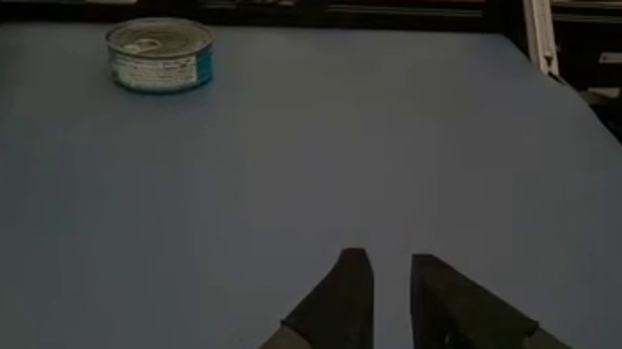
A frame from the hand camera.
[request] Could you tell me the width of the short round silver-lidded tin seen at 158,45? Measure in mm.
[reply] 76
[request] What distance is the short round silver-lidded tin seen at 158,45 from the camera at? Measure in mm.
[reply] 453
